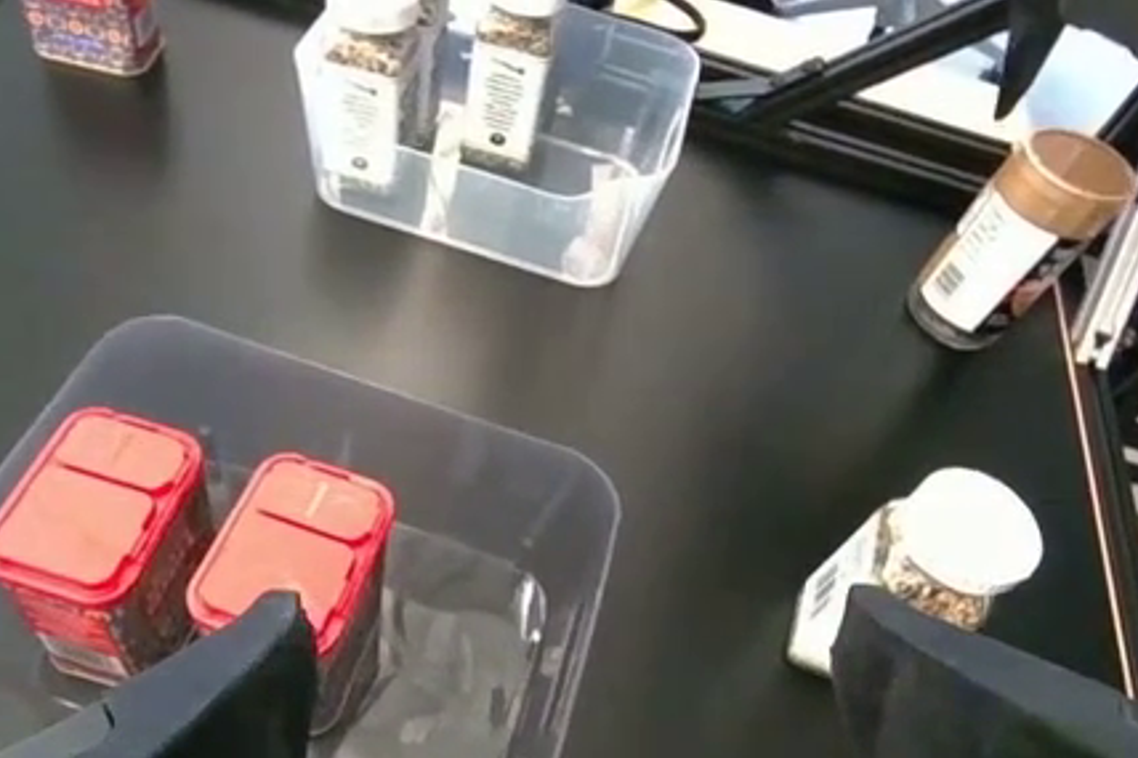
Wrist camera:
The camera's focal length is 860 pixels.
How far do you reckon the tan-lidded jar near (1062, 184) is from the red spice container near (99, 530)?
454mm
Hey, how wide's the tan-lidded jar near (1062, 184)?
58mm
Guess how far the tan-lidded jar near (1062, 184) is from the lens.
414mm
